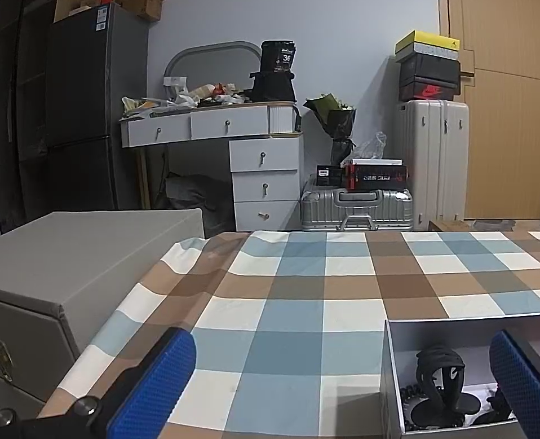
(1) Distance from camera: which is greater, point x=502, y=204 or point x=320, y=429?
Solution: point x=502, y=204
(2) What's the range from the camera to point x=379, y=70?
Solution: 189 cm
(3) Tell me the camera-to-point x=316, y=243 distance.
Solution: 55 cm
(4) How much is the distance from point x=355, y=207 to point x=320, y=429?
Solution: 127 cm
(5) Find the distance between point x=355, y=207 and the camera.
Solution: 141 cm
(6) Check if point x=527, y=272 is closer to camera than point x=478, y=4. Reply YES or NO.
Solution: YES
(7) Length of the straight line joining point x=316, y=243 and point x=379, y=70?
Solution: 173 cm
